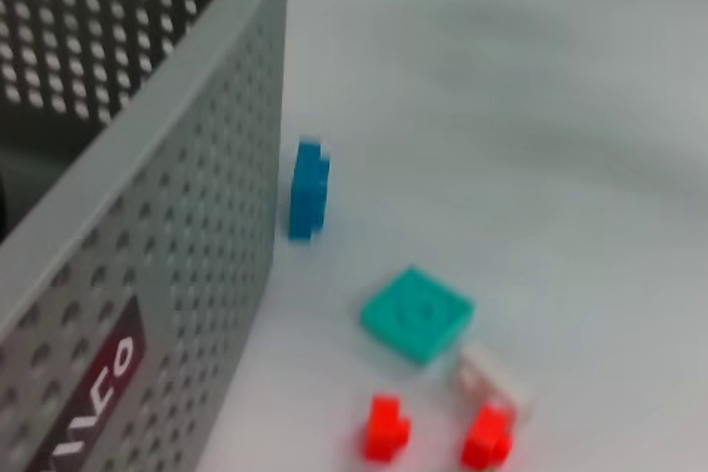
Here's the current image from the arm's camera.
Q: How wide must the gripper open to fit around the teal block at (x=419, y=316)?
A: approximately 1.3 inches
Q: Does the teal block at (x=419, y=316) or the grey perforated bin sit farther from the camera?
A: the teal block
